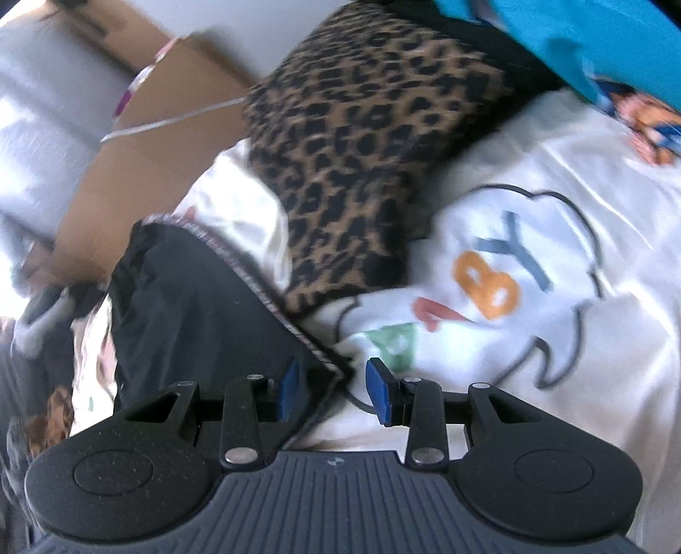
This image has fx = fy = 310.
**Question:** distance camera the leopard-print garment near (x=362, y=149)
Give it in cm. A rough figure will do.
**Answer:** About 20 centimetres from the camera.

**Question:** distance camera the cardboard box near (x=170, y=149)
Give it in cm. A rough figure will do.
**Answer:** About 47 centimetres from the camera.

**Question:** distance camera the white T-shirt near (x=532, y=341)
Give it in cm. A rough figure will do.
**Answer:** About 12 centimetres from the camera.

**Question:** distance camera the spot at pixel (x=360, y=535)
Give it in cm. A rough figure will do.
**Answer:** About 4 centimetres from the camera.

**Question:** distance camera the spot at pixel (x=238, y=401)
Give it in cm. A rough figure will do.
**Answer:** About 8 centimetres from the camera.

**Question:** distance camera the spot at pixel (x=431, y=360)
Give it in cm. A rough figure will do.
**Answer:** About 16 centimetres from the camera.

